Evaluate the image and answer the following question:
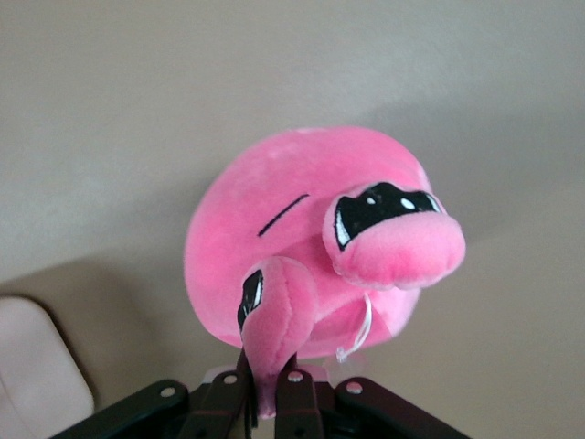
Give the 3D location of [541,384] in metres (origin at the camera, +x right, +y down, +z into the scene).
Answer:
(0.289, 0.191, 0.410)

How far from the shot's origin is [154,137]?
0.369 metres

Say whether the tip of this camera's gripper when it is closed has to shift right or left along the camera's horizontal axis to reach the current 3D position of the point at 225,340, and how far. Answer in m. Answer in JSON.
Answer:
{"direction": "left", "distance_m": 0.029}

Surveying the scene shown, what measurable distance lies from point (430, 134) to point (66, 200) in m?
0.398

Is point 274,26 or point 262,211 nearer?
point 262,211

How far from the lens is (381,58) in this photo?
0.336 metres

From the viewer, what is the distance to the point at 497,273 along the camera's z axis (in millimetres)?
380

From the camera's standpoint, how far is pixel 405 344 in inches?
16.08

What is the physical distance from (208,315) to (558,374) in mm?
427

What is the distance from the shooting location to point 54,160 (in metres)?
0.382

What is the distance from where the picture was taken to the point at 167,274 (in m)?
0.407

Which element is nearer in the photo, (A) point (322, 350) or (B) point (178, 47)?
(A) point (322, 350)

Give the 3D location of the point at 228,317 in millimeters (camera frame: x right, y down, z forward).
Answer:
(-35, 52, 191)

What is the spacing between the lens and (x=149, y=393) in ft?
0.354

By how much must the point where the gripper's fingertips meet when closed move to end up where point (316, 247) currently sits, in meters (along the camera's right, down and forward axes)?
(0.022, -0.046, 0.015)

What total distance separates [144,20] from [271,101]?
145mm

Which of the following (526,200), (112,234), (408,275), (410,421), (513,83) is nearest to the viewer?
(410,421)

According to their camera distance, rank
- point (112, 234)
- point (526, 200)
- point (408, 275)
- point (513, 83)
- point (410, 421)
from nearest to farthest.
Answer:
point (410, 421) → point (408, 275) → point (513, 83) → point (526, 200) → point (112, 234)

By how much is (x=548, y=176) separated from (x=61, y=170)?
512 mm

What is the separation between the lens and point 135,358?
439mm

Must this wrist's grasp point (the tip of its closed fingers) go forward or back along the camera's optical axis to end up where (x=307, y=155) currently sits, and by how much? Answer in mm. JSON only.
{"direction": "forward", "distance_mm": 47}

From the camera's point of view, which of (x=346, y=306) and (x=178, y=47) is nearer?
(x=346, y=306)

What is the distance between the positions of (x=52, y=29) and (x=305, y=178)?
33.1 cm

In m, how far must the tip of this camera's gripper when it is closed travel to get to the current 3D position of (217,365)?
0.305

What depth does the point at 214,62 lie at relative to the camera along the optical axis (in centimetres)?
34.7

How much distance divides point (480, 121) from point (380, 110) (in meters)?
0.098

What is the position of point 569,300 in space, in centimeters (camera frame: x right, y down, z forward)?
(30.0, 8.7, 38.2)
